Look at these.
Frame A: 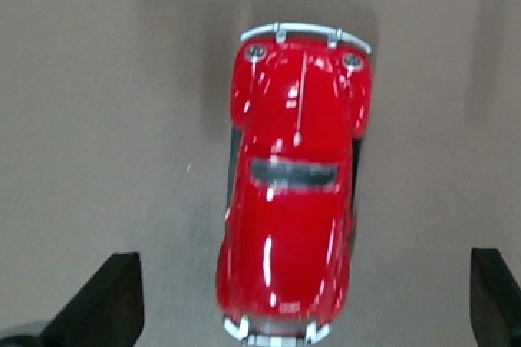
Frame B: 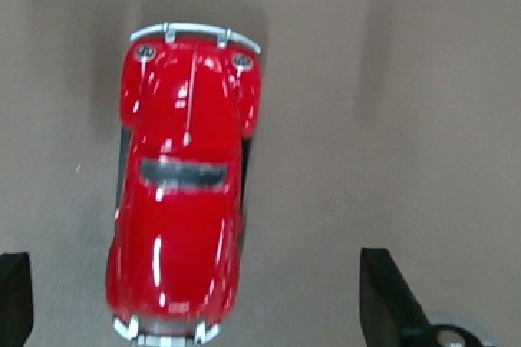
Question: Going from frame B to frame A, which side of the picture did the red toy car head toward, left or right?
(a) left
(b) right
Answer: (b)

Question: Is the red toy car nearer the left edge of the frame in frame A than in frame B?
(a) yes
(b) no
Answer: (b)

